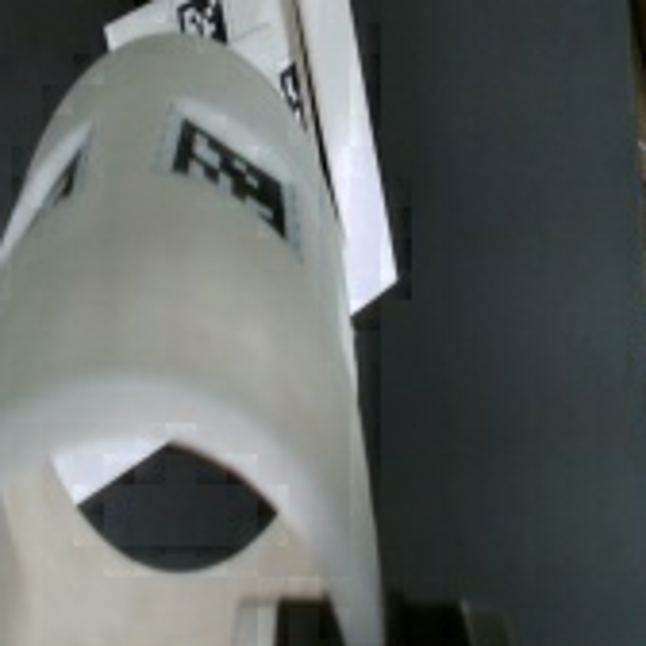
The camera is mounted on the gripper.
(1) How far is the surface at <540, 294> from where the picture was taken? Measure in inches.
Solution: 13.7 inches
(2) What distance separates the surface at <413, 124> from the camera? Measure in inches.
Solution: 12.6 inches
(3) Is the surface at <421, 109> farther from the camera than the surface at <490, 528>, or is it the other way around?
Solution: the surface at <490, 528>
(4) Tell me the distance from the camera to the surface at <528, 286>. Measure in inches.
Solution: 13.6 inches
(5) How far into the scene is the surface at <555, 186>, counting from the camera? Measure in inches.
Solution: 13.3 inches
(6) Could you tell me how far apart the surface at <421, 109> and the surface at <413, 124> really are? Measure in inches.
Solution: 0.2 inches
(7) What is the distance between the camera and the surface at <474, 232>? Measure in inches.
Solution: 13.2 inches
